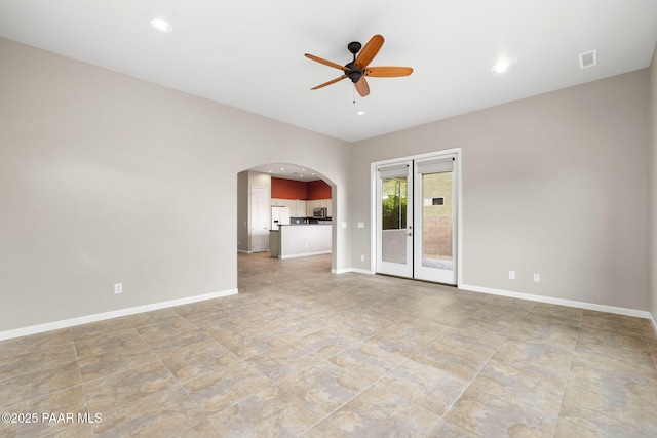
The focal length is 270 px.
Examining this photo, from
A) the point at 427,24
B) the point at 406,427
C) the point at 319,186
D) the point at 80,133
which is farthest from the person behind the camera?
the point at 319,186

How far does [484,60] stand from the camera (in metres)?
3.27

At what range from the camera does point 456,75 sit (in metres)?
3.62

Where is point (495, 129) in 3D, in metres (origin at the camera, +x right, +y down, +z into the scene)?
(2.79, -1.49, 4.59)

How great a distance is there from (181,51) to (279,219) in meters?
8.50

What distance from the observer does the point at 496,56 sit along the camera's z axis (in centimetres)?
321

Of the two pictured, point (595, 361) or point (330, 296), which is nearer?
point (595, 361)

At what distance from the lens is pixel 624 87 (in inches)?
140

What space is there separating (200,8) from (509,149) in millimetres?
4601

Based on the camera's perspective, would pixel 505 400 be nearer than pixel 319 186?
Yes

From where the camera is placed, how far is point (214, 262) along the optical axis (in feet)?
14.4

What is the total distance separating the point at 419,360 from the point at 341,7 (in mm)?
3221

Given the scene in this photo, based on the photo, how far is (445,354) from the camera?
2537 mm

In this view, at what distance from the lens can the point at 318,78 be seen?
12.2ft

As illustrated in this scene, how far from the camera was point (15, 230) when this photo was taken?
2.94 meters

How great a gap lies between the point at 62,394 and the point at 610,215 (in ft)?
19.8

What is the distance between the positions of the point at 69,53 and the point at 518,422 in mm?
5455

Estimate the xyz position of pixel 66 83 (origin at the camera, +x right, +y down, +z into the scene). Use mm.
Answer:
(-3086, -1594, 3230)

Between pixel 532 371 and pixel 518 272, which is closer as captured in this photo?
pixel 532 371

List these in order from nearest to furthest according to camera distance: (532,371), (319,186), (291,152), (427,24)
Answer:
(532,371)
(427,24)
(291,152)
(319,186)

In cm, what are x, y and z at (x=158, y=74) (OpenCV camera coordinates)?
(-225, -191, 363)

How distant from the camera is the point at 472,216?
4812 mm

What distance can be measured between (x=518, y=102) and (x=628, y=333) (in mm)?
3400
